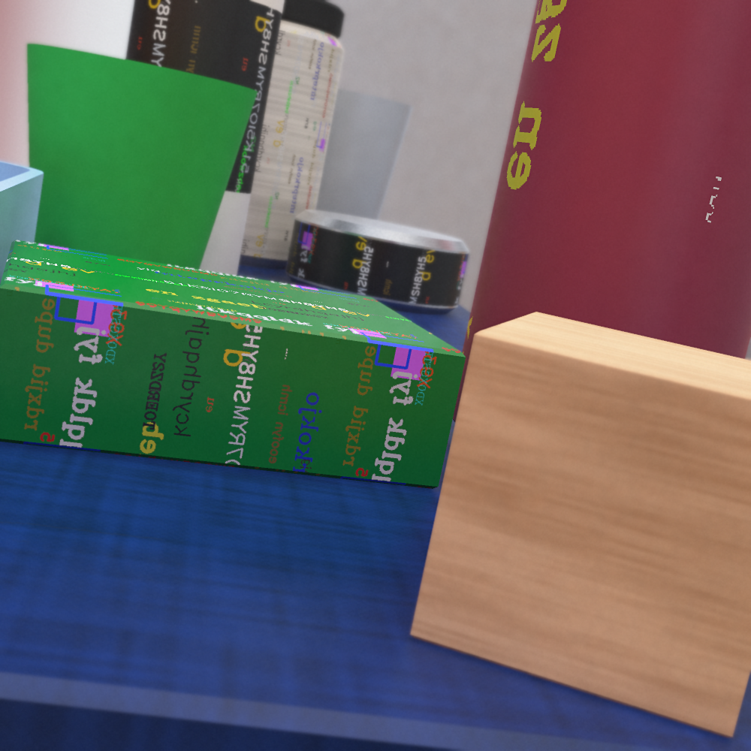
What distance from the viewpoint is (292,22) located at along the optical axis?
554mm

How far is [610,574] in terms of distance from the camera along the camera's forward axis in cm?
14.5

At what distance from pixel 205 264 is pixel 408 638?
1.080 ft

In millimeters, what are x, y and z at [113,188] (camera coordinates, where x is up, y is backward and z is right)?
(61, -368, -85)

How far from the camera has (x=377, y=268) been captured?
1.653 ft

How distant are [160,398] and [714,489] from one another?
0.357ft

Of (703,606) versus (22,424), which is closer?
(703,606)

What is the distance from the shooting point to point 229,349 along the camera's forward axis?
0.212 meters

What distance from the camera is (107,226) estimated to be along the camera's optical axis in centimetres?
37.2

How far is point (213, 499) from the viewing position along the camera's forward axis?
0.197 metres

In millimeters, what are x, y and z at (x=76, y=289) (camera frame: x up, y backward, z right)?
(16, -209, -55)

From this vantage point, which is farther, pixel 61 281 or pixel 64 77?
pixel 64 77

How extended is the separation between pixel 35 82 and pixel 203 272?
14.2cm

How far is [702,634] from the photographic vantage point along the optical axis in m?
0.142

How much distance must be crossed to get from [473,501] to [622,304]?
10.5cm

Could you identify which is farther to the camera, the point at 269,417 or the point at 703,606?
the point at 269,417

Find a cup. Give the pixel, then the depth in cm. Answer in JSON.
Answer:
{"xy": [130, 153], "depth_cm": 36.5}

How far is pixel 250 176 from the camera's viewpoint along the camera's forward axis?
475mm
